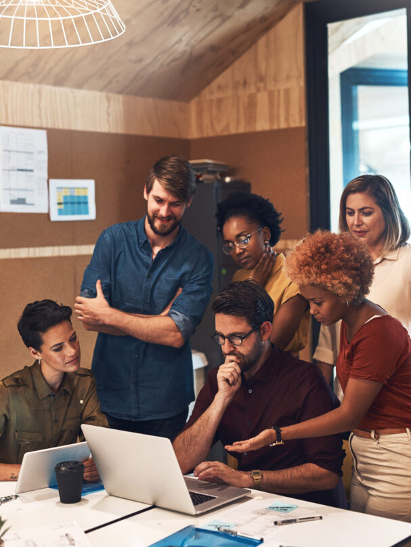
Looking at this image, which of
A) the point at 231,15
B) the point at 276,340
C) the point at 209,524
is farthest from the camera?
the point at 231,15

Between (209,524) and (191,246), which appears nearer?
(209,524)

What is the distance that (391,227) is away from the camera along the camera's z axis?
9.18ft

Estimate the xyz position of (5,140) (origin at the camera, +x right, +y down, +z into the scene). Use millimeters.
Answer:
(-957, -636, 3344)

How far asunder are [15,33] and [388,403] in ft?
7.41

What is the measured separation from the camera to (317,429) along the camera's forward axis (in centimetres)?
204

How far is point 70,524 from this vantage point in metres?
1.81

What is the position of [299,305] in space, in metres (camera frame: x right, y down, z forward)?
(0.36, 0.12, 2.67)

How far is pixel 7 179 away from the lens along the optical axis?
11.0ft

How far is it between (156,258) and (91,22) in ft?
4.03

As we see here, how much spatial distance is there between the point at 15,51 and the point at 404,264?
6.51 ft

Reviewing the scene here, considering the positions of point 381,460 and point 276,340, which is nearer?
point 381,460

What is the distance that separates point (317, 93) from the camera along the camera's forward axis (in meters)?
3.94

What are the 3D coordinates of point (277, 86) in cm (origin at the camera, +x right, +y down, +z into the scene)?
(42, -107, 403)

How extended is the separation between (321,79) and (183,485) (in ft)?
9.13

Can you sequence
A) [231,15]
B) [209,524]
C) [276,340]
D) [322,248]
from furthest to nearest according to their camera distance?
[231,15], [276,340], [322,248], [209,524]

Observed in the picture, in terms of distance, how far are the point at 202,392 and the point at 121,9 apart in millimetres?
1942

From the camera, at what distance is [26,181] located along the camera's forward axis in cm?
344

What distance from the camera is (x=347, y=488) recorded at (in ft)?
8.42

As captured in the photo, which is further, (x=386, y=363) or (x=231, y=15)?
(x=231, y=15)

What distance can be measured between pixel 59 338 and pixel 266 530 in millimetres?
1064

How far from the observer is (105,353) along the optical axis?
292 centimetres

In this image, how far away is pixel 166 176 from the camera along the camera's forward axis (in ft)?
9.03
